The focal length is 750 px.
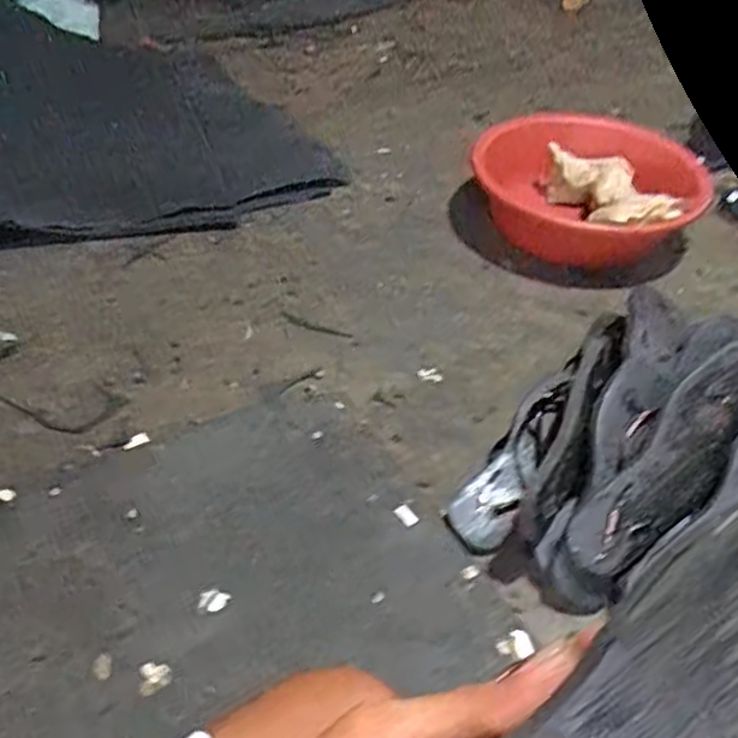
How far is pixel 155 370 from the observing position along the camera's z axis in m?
0.902

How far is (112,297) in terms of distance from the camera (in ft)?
3.219

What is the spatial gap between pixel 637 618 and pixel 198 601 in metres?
0.549

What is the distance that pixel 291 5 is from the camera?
6.160 feet

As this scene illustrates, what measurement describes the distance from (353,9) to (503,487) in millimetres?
1556

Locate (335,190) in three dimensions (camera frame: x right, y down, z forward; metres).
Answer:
(-0.056, -0.300, 1.264)

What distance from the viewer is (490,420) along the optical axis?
2.905 ft

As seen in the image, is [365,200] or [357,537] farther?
[365,200]

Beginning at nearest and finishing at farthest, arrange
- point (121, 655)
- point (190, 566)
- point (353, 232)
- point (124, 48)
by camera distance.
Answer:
point (121, 655), point (190, 566), point (353, 232), point (124, 48)

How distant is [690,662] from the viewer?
0.197m

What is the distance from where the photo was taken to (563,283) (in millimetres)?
1099

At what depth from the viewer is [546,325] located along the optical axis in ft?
3.328

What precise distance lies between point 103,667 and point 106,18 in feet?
5.336

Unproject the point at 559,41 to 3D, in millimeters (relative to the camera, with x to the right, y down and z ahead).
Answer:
(470, -808, 1853)

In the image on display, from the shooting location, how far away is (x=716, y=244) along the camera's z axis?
120.0 centimetres

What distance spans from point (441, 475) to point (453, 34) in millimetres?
1501

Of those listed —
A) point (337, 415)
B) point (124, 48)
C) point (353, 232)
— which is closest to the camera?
point (337, 415)

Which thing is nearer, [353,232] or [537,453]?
[537,453]

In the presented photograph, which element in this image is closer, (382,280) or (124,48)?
(382,280)

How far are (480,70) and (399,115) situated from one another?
296 mm

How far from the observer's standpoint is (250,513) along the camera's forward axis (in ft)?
2.494

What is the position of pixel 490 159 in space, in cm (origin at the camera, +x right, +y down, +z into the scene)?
(20.1, -34.5, 123.7)

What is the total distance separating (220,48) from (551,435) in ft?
4.882
